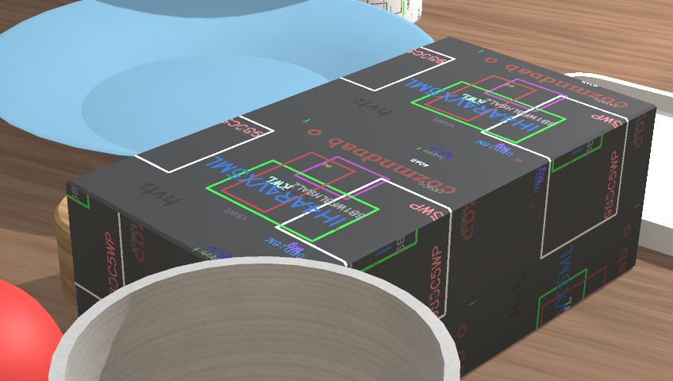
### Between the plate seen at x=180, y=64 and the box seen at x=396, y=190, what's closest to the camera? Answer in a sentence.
The box is in front.

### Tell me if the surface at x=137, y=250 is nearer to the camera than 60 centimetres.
Yes

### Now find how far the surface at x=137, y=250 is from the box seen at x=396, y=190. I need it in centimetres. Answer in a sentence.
The distance is about 7.2 centimetres.

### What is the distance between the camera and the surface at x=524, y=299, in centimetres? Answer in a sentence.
The camera is 39.1 centimetres from the surface at x=524, y=299.

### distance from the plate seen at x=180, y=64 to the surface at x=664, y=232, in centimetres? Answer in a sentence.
They're about 24.2 centimetres apart.

